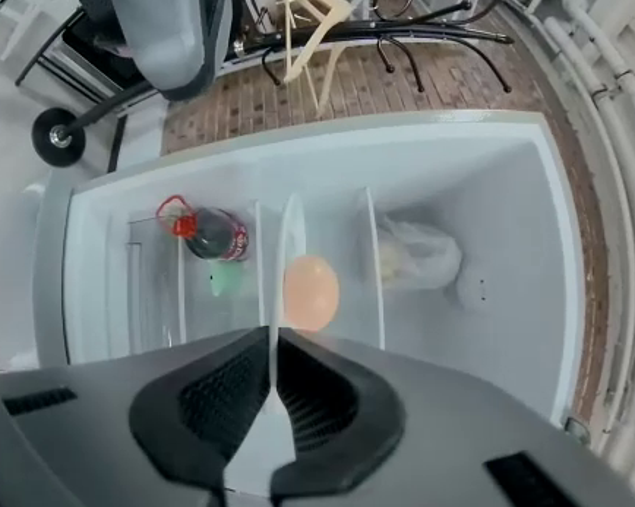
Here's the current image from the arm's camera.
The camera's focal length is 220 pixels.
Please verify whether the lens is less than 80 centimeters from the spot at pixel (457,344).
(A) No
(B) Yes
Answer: B
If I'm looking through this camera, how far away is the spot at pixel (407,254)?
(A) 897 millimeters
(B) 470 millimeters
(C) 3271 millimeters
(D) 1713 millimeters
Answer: B
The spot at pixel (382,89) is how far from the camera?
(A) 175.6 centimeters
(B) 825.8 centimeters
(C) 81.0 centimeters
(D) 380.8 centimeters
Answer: C
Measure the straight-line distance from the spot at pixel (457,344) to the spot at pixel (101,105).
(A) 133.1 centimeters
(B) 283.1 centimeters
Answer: A
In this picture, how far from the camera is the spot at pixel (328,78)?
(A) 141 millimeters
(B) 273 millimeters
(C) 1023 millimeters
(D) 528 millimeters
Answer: D
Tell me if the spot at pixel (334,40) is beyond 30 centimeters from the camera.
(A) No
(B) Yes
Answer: B
